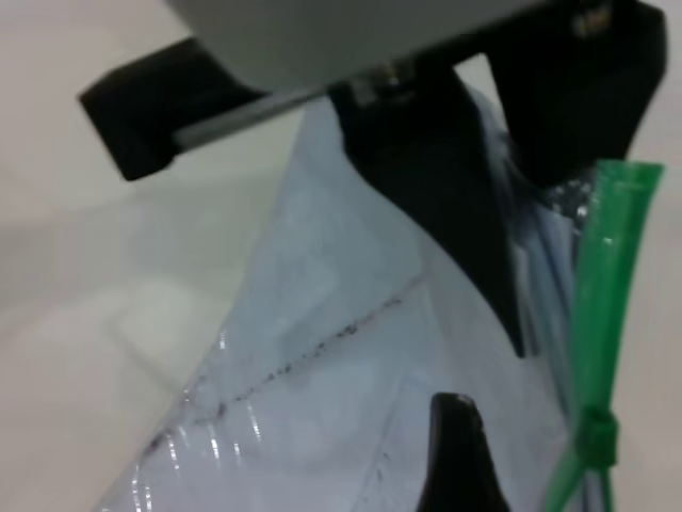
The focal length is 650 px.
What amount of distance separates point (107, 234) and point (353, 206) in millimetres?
144

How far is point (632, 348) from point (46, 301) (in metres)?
0.309

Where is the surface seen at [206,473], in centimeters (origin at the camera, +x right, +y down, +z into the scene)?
(-6.2, 10.1, 31.1)

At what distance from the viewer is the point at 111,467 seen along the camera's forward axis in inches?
12.50

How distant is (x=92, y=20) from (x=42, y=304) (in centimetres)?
21.6

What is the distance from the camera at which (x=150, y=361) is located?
1.114ft

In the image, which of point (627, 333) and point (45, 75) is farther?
point (45, 75)

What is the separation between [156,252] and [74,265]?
47 millimetres

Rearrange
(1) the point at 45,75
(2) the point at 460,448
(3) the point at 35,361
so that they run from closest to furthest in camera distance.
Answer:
(2) the point at 460,448
(3) the point at 35,361
(1) the point at 45,75

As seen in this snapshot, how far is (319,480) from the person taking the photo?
11.96 inches

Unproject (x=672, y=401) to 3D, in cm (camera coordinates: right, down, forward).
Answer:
(15.8, 6.6, 30.7)

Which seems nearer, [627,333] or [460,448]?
[460,448]

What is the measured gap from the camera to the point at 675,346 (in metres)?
0.318

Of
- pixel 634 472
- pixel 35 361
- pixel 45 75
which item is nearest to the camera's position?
pixel 634 472

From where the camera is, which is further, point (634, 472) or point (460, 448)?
point (634, 472)

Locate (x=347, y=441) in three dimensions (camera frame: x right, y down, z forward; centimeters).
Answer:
(0.6, 8.6, 31.1)

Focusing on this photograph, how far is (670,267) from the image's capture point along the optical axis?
0.336m

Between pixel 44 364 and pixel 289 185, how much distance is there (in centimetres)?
16.5

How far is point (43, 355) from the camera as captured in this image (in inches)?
13.70

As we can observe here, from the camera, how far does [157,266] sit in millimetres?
365

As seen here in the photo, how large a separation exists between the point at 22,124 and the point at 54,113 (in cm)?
2.1

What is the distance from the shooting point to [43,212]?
0.389 meters

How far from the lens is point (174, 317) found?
1.146ft
